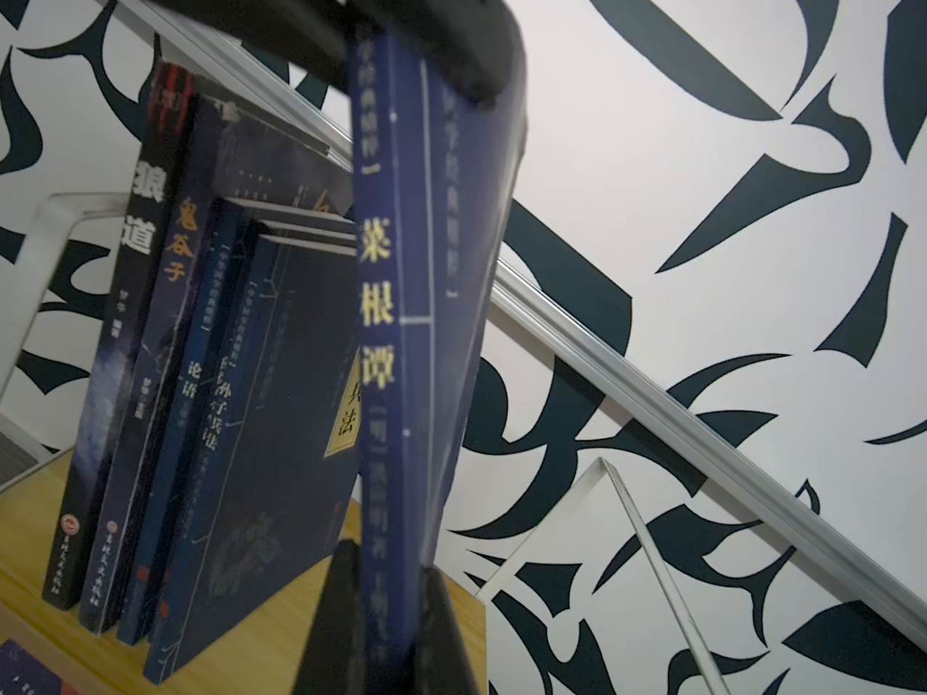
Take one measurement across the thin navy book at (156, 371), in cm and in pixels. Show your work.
True span ≈ 20.7 cm
Opposite edges: (95, 632), (220, 103)
Span in pixels = sqrt((220 - 95)^2 + (632 - 103)^2) = 544 px
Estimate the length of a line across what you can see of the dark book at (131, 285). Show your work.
True span ≈ 20.8 cm
Opposite edges: (61, 607), (180, 67)
Span in pixels = sqrt((180 - 61)^2 + (607 - 67)^2) = 553 px
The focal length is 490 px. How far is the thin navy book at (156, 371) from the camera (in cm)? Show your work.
Depth = focal length * true span / span in pixels = 490 * 20.7 / 544 = 18.6 cm
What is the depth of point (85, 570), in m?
0.205
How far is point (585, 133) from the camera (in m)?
0.396
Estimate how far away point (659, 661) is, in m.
0.505
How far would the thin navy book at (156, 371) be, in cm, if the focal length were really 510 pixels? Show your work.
Depth = focal length * true span / span in pixels = 510 * 20.7 / 544 = 19.4 cm
